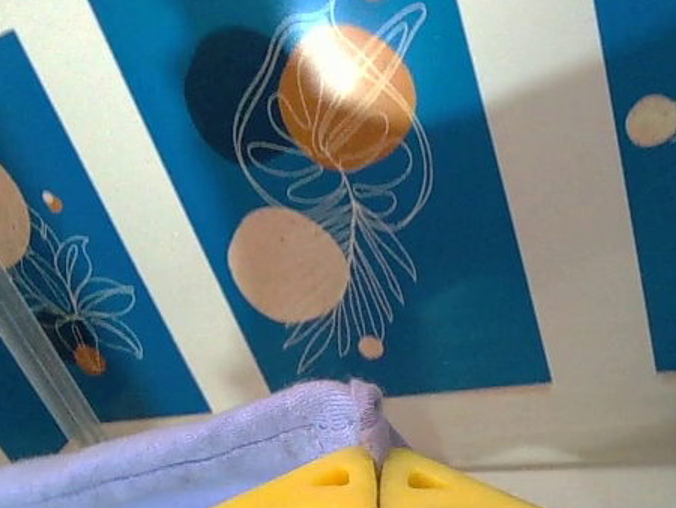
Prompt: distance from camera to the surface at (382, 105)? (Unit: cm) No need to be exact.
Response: Around 65 centimetres.

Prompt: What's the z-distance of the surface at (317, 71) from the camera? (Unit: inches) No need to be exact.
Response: 26 inches, roughly.

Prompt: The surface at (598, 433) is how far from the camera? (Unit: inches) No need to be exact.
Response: Maybe 29 inches.

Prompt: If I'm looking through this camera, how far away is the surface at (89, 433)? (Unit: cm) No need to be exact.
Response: Approximately 106 centimetres.

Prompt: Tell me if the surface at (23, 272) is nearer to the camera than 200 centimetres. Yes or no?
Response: yes

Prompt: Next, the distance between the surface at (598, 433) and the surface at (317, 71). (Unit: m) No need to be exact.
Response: I'd say 0.57 metres.

